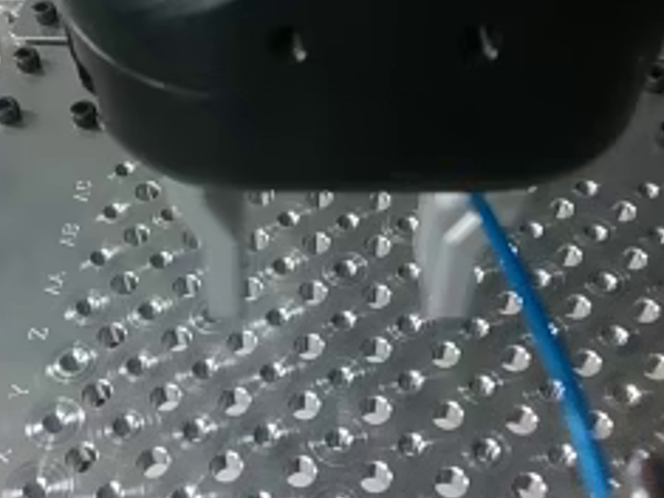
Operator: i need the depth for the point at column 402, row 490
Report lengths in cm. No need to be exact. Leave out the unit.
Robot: 23
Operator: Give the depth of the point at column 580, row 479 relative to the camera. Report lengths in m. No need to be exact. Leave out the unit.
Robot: 0.23
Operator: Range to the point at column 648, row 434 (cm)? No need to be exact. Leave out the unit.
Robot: 24
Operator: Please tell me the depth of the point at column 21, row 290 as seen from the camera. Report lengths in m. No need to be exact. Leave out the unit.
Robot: 0.27
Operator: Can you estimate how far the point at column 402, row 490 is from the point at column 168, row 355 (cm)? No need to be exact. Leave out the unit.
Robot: 8
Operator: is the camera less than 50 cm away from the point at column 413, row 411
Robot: yep
